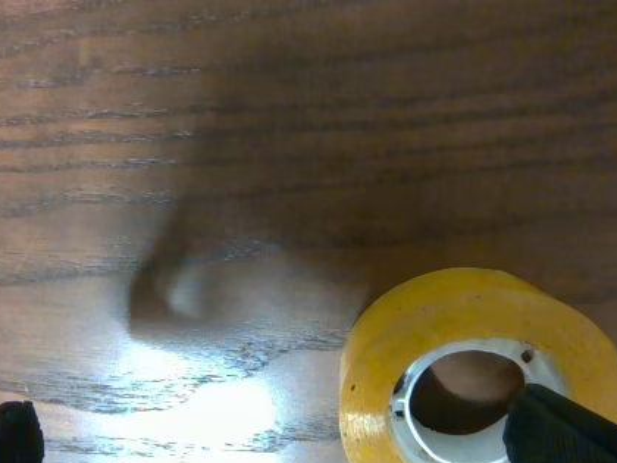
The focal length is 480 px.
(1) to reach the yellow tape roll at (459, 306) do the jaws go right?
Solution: yes
